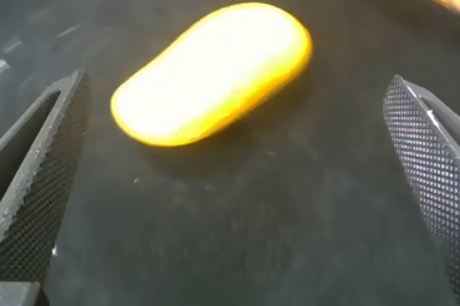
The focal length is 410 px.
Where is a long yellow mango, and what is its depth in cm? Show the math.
Location: (213, 72)
Edges: (133, 137), (291, 14)
Size in pixels = sqrt((291 - 133)**2 + (137 - 14)**2) = 200 px
True size ~ 11.7 cm
Distance from the camera = focal length * true size / size in pixels = 410 * 11.7 / 200 = 24.0 cm
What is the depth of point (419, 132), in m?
0.11
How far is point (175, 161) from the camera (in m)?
0.26
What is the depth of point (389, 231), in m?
0.23
